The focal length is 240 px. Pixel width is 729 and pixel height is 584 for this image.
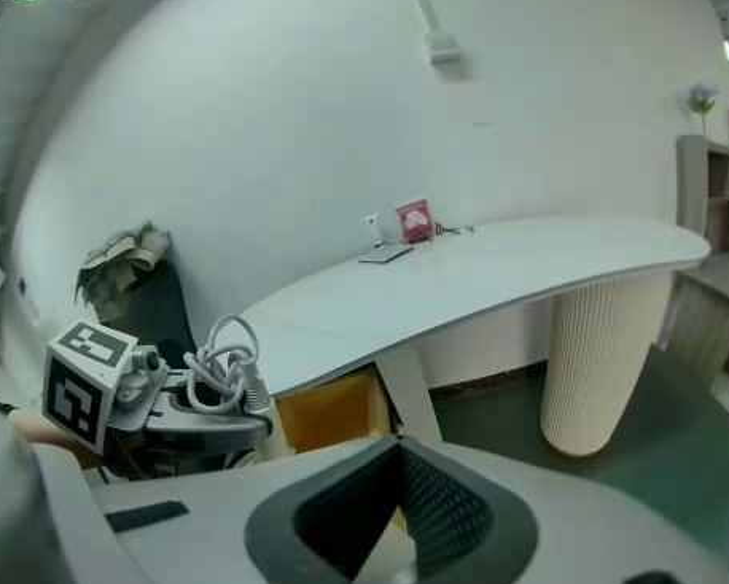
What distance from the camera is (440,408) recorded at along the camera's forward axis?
97.8cm

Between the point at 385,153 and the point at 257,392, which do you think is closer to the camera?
the point at 257,392

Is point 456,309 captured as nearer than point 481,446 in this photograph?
Yes

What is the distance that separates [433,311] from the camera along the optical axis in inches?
12.55

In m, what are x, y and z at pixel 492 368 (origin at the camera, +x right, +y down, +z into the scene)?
(0.549, 0.325, 0.911)

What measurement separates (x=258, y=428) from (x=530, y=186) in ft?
2.93

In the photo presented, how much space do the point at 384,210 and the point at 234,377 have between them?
670 millimetres

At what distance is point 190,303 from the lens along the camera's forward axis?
38.80 inches

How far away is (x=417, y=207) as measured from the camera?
2.369 feet

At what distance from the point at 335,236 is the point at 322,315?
0.42 meters

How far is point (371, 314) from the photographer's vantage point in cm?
37.6

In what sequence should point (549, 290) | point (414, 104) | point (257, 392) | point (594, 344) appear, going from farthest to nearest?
point (414, 104), point (594, 344), point (549, 290), point (257, 392)

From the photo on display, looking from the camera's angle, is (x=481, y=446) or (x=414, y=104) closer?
(x=414, y=104)

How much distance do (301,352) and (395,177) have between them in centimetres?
60.1

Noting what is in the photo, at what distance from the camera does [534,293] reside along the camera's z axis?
27.5 cm

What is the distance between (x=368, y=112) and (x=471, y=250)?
52.8 centimetres

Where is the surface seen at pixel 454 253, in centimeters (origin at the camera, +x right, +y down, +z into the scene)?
(20.2, -9.0, 52.3)

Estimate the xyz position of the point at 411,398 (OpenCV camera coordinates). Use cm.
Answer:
(10.1, 23.8, 49.7)

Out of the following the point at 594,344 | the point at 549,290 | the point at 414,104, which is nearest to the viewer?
the point at 549,290

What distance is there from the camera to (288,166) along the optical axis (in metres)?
0.74

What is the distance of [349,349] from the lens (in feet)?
1.00

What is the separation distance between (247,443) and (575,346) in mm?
668

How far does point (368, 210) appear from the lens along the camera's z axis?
75.7cm
